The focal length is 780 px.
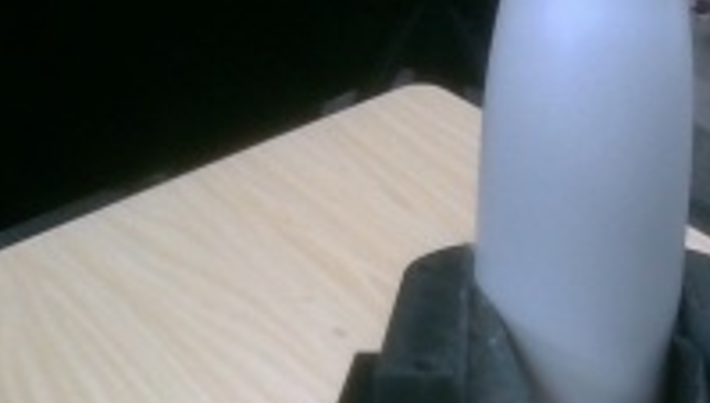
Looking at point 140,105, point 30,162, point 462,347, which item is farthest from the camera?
point 140,105

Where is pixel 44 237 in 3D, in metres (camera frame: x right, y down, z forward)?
(-0.176, 0.022, 0.489)

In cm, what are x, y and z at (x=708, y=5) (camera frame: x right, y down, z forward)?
(101.2, -56.9, 212.5)

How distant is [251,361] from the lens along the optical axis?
0.389 metres

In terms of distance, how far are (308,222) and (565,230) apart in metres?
0.397

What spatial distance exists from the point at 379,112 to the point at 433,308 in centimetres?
49.0

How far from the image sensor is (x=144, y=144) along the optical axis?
0.788m

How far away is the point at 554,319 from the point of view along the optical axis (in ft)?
0.276

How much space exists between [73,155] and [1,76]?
0.092m

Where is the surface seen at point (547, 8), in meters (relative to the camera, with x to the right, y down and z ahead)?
(0.020, -0.020, 0.081)

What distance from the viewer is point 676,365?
0.085 meters

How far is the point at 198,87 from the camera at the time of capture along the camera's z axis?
802mm

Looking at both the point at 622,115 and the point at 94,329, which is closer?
the point at 622,115

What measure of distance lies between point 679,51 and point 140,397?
0.345m

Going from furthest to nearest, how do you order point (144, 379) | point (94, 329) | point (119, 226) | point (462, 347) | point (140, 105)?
1. point (140, 105)
2. point (119, 226)
3. point (94, 329)
4. point (144, 379)
5. point (462, 347)

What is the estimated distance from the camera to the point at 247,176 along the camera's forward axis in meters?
0.520

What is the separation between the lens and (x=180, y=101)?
794mm

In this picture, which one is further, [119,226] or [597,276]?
[119,226]

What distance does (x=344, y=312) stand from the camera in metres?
0.410

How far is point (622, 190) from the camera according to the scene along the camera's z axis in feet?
0.263

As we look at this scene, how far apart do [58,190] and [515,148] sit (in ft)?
2.369

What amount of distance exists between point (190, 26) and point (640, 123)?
28.83 inches
